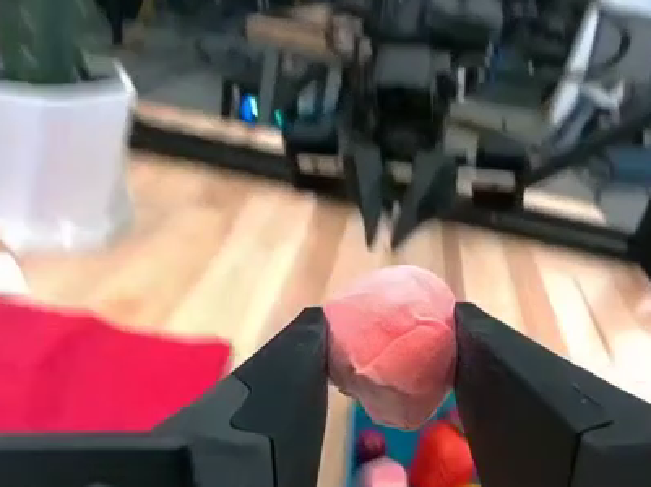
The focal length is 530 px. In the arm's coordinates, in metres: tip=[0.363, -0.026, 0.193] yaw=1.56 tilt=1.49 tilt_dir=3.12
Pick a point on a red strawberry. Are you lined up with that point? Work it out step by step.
Red strawberry: pixel (442, 469)
Where the gripper would land if lowered straight down: (386, 328)
Offset right in the image: about 0.087 m
Offset up in the image: about 0.127 m, ignoring height (the point only appears below the landing spot because of the viewpoint)
Image right, in the arm's axes = (cos(yaw), sin(yaw)) = (cos(1.56), sin(1.56)) = (0.011, 1.000)
Image up, in the arm's axes = (-sin(yaw), cos(yaw)) = (-1.000, 0.011)
Move = offset right * image right + offset up * image up = 0.087 * (0.011, 1.000) + 0.127 * (-1.000, 0.011) = (-0.126, 0.088) m
New position = tip + move = (0.363, -0.026) + (-0.126, 0.088) = (0.237, 0.062) m
Length of the move = sqrt((-0.126)^2 + 0.088^2) = 0.154 m
Lined up (within 0.02 m)? 0.154 >= 0.02, so no
